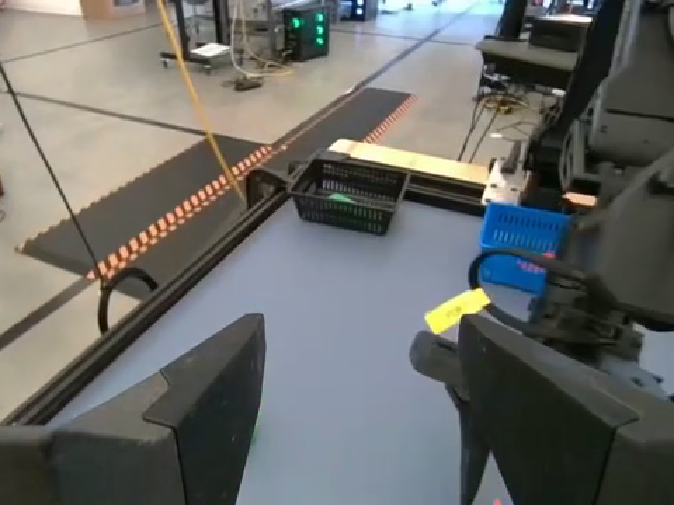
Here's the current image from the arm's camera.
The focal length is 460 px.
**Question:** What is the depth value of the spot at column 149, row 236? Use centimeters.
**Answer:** 210.4

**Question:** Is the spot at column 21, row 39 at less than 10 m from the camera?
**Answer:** yep

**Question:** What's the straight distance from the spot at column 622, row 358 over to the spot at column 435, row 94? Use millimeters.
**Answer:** 4011

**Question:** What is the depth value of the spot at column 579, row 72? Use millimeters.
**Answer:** 522

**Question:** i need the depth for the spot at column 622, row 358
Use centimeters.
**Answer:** 23.6

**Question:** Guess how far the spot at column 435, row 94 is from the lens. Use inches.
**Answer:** 154.6

